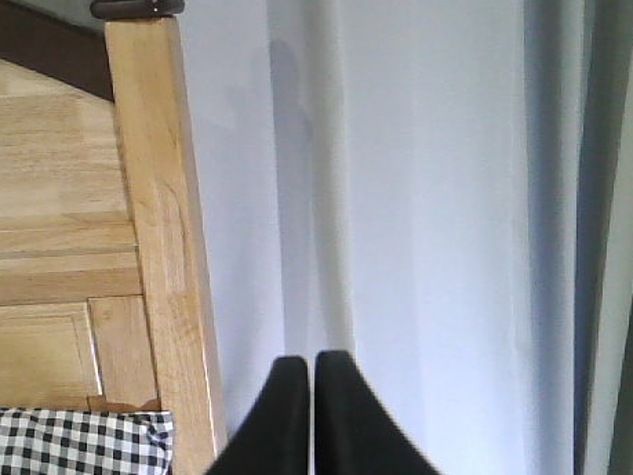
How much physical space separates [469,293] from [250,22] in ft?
1.399

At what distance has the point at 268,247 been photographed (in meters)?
0.890

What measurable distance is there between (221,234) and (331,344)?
0.653 ft

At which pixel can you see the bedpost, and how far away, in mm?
(164, 246), 740 mm

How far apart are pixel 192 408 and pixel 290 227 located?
0.253 metres

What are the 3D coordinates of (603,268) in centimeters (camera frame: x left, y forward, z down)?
(-39.2, 94.9, 4.2)

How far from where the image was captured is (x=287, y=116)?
0.841m

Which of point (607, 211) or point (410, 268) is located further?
point (607, 211)

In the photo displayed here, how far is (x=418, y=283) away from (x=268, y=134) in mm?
267

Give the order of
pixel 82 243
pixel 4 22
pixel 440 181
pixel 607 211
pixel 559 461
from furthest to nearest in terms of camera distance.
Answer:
pixel 559 461, pixel 607 211, pixel 440 181, pixel 82 243, pixel 4 22

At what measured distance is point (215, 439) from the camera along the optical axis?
0.823 metres

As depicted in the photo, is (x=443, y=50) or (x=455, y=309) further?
(x=455, y=309)

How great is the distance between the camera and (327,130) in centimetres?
78.9

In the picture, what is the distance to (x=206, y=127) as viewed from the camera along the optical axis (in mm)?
846

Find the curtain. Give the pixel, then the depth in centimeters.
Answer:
[433,205], 84.6 centimeters

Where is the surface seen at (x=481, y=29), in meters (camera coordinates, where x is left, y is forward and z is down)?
(-0.190, 0.789, -0.238)

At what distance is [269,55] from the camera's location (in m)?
0.823

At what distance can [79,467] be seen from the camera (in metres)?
0.769

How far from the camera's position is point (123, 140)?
2.330 feet
